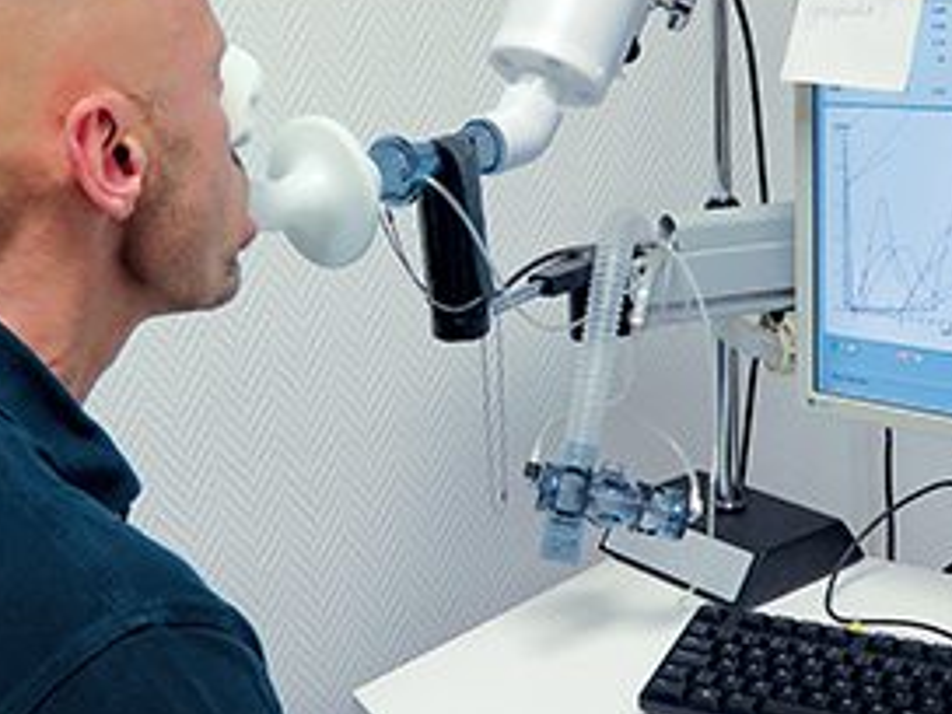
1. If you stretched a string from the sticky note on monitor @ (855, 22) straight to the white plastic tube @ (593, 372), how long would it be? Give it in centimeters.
~25.9 centimeters.
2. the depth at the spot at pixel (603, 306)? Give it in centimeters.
~155.8 centimeters.
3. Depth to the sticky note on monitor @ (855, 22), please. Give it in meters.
~1.517 meters.
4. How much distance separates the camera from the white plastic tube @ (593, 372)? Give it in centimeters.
~155.3 centimeters.
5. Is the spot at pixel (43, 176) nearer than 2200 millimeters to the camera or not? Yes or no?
Yes.
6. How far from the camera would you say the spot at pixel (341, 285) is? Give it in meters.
~1.676 meters.
